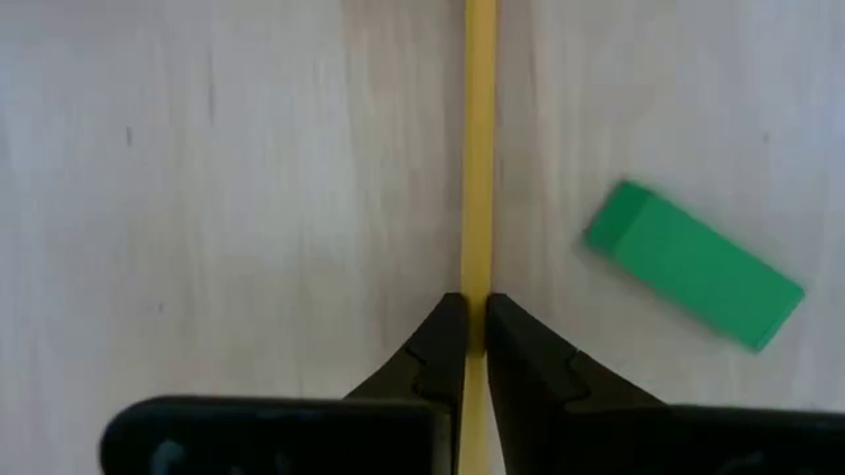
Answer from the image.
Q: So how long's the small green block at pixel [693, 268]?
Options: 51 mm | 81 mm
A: 51 mm
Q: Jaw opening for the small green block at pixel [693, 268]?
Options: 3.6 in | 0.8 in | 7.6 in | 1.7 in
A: 0.8 in
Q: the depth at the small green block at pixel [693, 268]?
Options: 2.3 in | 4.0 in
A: 4.0 in
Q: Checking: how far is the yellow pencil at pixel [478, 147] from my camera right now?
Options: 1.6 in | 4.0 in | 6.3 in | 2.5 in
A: 4.0 in
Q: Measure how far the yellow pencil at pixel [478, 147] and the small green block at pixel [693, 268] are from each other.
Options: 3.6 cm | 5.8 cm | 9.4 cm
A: 5.8 cm
